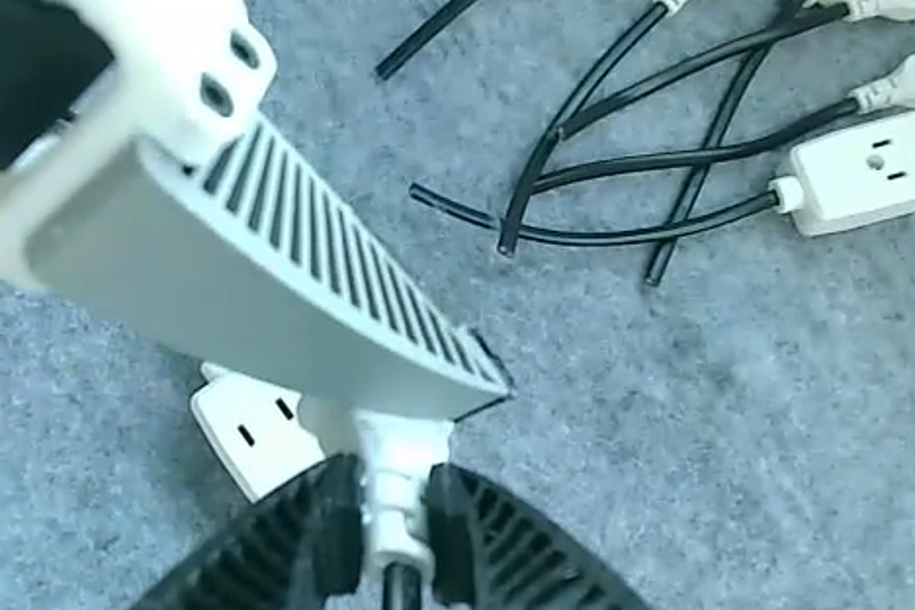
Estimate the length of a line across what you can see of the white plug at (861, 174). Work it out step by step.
Actual size ≈ 3.1 cm
Edge pixels: (849, 130), (875, 222)
Apparent size = sqrt((875 - 849)^2 + (222 - 130)^2) = 96 px
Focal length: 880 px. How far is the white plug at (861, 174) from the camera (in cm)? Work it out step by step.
Distance = focal length * actual size / apparent size = 880 * 3.1 / 96 = 28.4 cm
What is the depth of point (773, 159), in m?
0.303
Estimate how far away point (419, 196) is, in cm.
27.7
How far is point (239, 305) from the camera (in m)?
0.107
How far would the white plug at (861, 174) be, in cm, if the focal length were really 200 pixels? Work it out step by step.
Distance = focal length * actual size / apparent size = 200 * 3.1 / 96 = 6.5 cm
